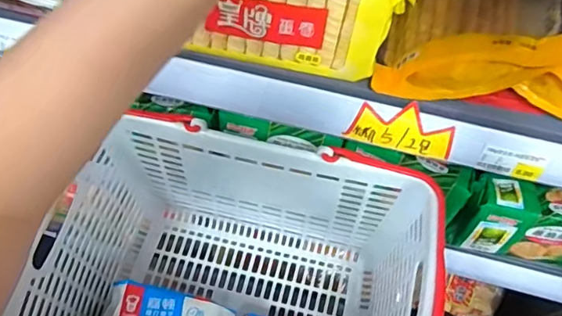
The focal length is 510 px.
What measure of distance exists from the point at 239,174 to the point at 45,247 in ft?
0.828

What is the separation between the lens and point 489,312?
995 millimetres

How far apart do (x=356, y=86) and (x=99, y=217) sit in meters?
0.388

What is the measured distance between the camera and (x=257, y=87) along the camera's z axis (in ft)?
1.760

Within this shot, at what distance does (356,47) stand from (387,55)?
1.99 inches

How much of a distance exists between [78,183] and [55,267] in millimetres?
104

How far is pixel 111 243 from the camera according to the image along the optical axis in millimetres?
711

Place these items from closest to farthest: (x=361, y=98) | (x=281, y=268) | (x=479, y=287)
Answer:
(x=361, y=98) → (x=281, y=268) → (x=479, y=287)

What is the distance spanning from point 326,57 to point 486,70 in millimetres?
140

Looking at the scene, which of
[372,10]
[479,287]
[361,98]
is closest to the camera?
[372,10]

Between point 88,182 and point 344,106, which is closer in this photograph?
point 344,106

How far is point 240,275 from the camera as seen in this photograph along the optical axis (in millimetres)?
756

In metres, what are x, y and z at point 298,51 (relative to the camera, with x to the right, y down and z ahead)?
(0.016, -0.098, 0.491)

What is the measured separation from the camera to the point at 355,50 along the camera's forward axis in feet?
1.561

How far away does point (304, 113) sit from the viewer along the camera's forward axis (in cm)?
52.6

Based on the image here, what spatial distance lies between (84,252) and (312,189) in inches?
12.08

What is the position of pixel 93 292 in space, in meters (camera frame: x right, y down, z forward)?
(-0.251, 0.180, 0.667)

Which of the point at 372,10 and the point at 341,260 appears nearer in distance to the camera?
the point at 372,10

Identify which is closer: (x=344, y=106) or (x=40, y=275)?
(x=344, y=106)

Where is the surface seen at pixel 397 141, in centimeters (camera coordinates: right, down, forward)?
(11.3, -1.5, 50.9)

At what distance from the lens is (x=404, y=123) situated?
500mm

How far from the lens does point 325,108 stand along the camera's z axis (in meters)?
0.516

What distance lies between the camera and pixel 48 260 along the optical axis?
0.583 meters
